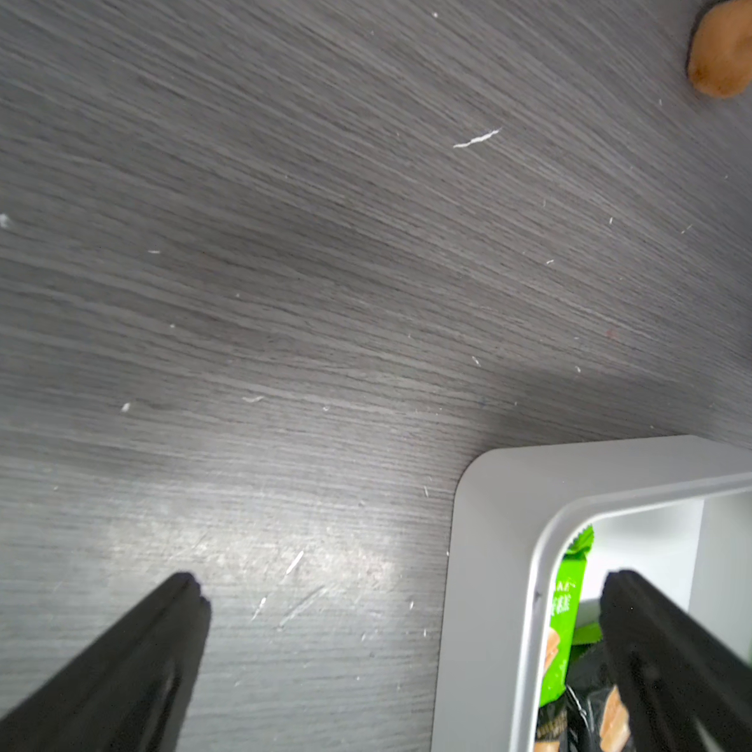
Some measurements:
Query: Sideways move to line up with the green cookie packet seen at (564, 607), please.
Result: right by 7 cm
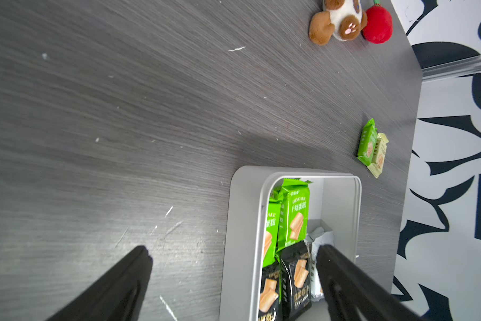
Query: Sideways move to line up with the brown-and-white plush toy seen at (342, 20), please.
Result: right by 17 cm
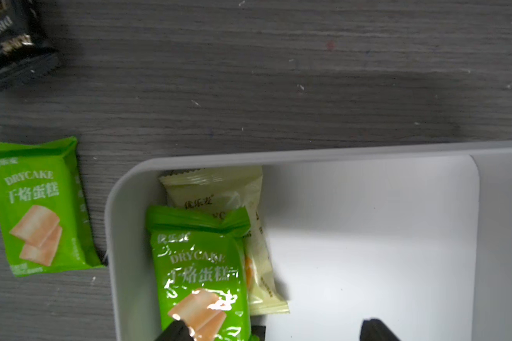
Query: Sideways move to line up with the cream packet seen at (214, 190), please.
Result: left by 3 cm
